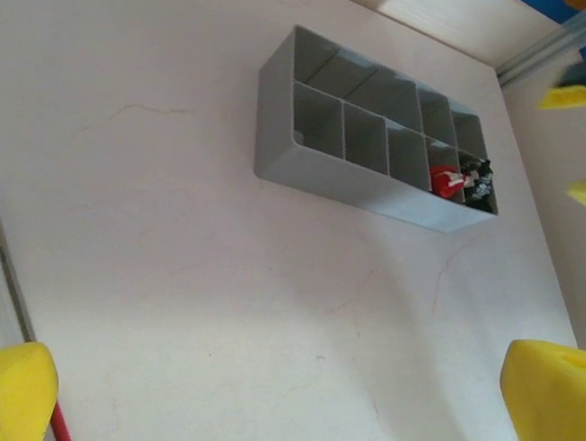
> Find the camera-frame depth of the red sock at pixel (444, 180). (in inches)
20.6
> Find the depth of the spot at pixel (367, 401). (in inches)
18.2
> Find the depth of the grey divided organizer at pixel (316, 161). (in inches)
17.3
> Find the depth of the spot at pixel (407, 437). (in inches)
18.7
